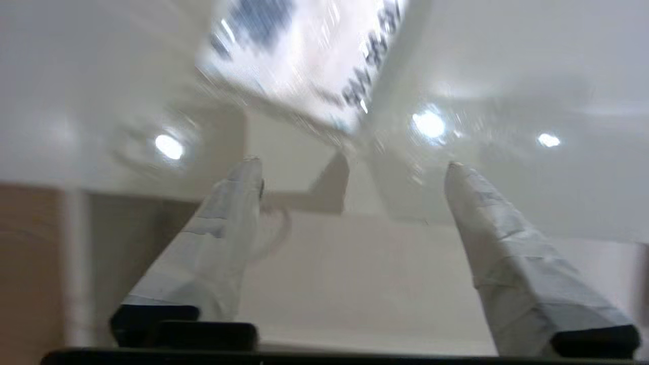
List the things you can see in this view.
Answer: I can see two wrapped gripper fingers with black bases, a white item with dark printing, a shiny pale surface with light reflections, and a brown area at the left.
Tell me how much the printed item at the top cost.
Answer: Can't tell the price from the photo.
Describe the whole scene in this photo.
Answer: Two gripper fingers wrapped in pale, wrinkled material reach over a glossy, light-coloured surface that reflects several bright lights. Past their tips, at the top of the view, is a blurry white item with dark printing and a bluish patch. A brown area shows at the lower left.
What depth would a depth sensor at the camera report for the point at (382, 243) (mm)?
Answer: Looking through the camera, the point at (382, 243) is about 477 mm away.
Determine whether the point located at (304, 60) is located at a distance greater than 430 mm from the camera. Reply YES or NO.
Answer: NO
